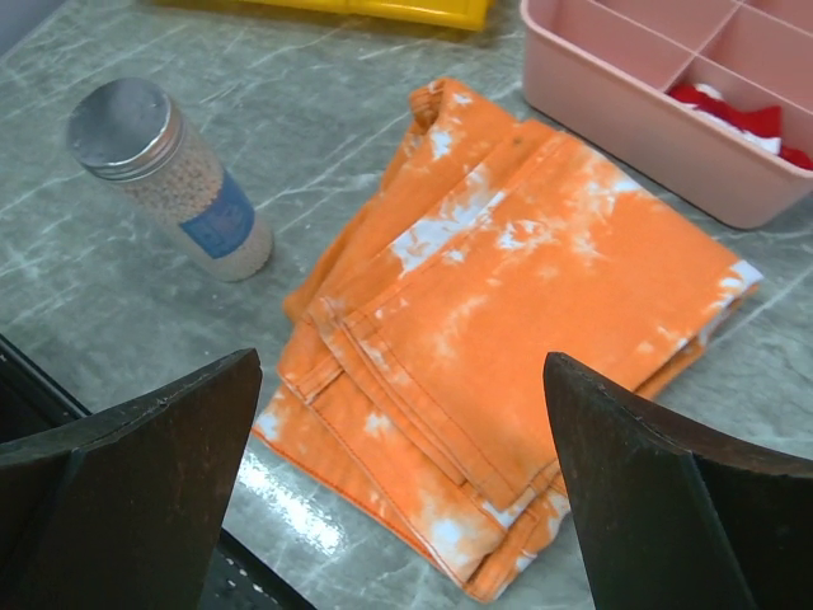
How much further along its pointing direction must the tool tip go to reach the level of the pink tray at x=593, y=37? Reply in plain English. Approx. 32.5 centimetres.
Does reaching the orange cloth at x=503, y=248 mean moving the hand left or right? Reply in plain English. Right.
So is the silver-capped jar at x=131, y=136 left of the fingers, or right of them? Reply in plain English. Left, no doubt.
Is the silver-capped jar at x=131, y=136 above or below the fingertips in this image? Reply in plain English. In the image, the silver-capped jar at x=131, y=136 is above the fingertips.
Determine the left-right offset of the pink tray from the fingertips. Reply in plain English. 14.1 centimetres right.
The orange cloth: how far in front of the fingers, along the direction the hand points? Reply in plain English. Close to 16.6 centimetres.
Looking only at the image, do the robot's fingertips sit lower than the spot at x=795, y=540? No.
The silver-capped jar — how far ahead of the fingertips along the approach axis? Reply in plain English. Still 14.2 centimetres.
